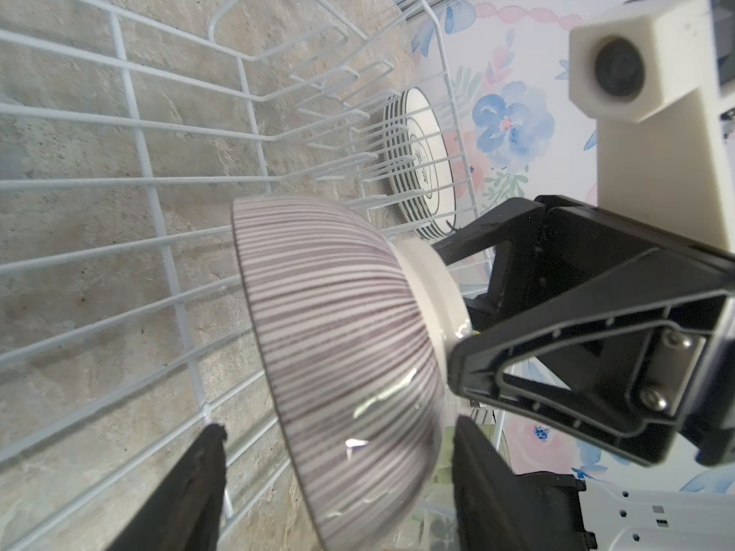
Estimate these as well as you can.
**how much further forward from the gripper tips to the dish rack at column 338, row 137
Say it as you would aloud.**
thirty-three centimetres

**In the gripper's frame, what is the left/right and up/down move toward the striped bowl at column 342, row 334? Say it as you would aloud.**
right by zero centimetres; up by three centimetres

**Sideways adjustment for the dish rack at column 338, row 137? Say it as you would aloud.**
right by one centimetre

